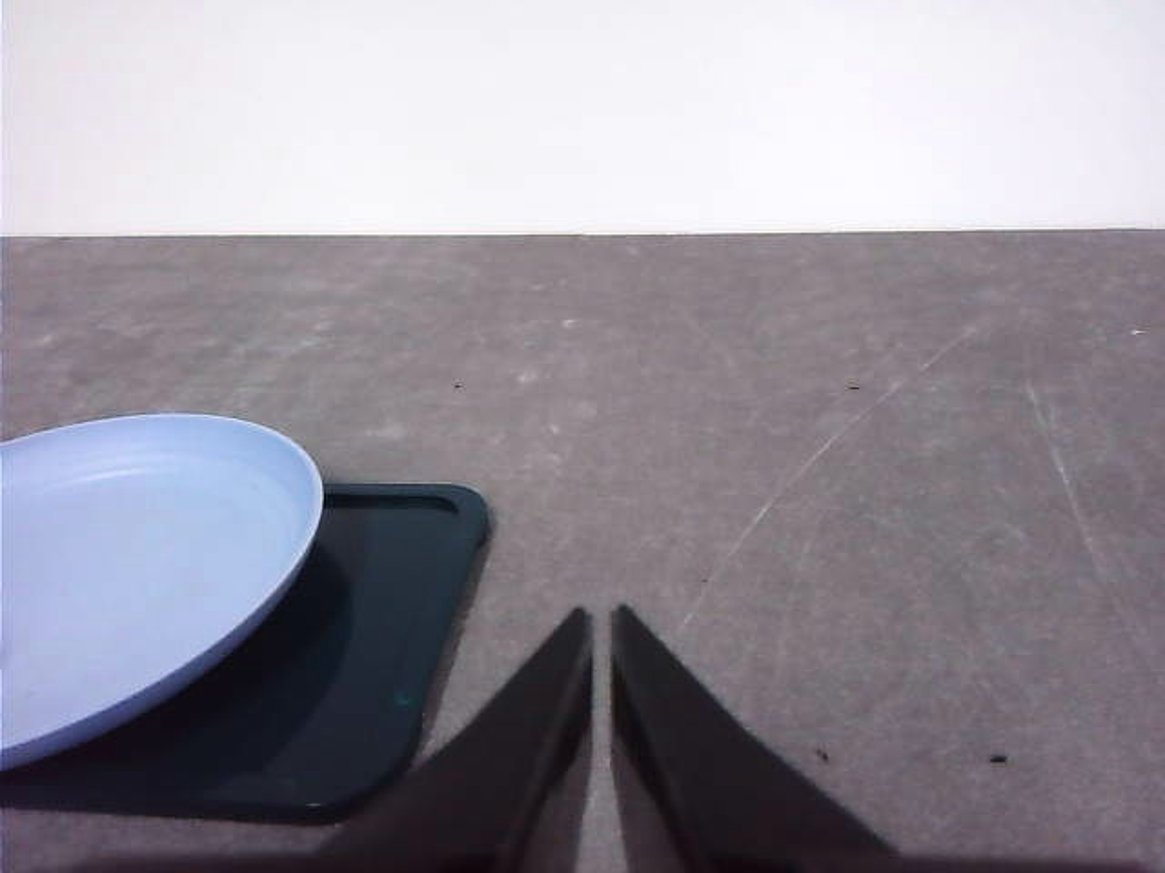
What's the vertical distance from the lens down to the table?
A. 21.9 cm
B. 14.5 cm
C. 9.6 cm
A.
